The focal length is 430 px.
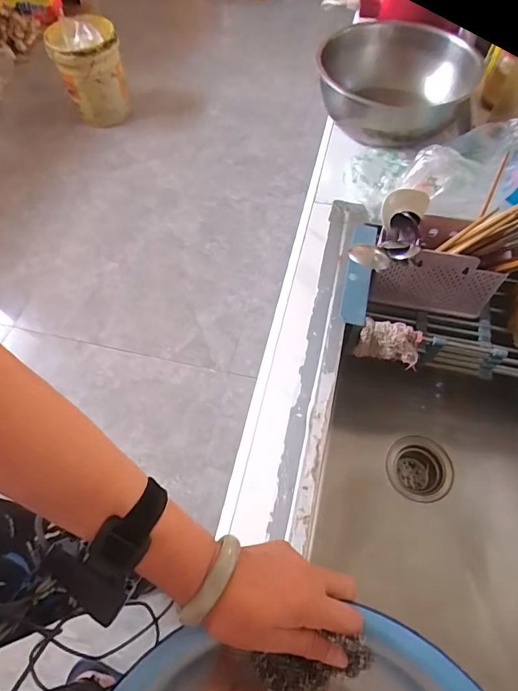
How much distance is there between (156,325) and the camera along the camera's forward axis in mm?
1606

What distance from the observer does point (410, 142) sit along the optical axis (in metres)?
0.735

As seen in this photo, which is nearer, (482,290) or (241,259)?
(482,290)

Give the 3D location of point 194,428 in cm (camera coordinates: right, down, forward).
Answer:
(-20.6, 26.5, 136.9)

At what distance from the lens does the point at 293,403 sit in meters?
0.560

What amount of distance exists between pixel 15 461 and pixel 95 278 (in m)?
1.492

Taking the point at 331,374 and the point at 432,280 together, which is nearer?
the point at 331,374

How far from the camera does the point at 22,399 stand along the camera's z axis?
0.285 metres

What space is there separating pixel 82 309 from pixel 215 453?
0.760 meters

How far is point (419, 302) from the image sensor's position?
2.291 feet

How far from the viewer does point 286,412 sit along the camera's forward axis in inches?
22.11

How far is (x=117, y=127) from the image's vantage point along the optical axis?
7.098ft

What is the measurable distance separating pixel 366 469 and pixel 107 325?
117.2cm

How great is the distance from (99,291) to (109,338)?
21.4 centimetres

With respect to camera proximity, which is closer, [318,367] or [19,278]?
[318,367]

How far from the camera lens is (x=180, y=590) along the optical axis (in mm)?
309

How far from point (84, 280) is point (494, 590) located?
157.4 centimetres

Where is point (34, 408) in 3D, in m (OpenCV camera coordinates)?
(-0.151, 0.043, 0.289)

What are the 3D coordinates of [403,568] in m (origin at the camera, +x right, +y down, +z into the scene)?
(0.211, 0.326, 0.628)

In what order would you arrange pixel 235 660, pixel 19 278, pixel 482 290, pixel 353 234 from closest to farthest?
pixel 235 660, pixel 482 290, pixel 353 234, pixel 19 278

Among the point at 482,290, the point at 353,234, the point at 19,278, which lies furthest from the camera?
the point at 19,278

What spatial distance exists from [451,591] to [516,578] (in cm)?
9.4

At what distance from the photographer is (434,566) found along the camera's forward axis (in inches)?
24.65
